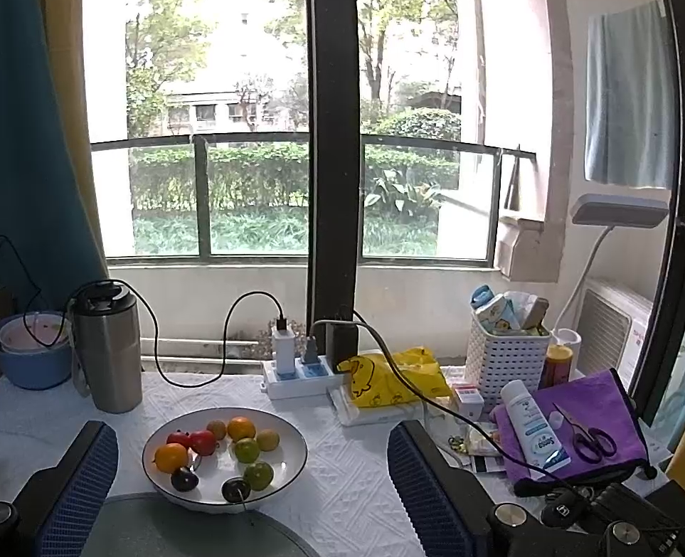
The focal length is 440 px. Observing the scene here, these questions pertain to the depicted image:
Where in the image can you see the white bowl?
(284, 476)

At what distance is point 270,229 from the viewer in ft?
7.001

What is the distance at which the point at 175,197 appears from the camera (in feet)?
6.601

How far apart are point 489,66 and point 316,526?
97.62 inches

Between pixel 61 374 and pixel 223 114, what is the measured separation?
5.624ft

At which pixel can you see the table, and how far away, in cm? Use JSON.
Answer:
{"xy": [373, 511], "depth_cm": 39.3}

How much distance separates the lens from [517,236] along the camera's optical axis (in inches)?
84.77

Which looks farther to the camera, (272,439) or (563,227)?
(563,227)

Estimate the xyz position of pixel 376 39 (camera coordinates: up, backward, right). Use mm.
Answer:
(1253, -2071, 234)

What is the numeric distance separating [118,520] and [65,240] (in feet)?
1.257

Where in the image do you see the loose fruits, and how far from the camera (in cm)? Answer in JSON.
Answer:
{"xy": [200, 442], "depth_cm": 43.7}

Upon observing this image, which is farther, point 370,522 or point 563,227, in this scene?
point 563,227

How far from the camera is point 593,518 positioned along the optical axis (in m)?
0.344

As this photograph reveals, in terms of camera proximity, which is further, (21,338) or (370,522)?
(21,338)

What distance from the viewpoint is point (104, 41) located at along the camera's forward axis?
5.796 feet

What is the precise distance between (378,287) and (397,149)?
69.7 cm

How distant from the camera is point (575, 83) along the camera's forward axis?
193.3 cm

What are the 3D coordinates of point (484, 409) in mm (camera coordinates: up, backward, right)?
(-168, -548, 195)

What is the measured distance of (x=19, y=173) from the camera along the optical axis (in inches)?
20.92

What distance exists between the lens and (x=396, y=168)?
7.119ft
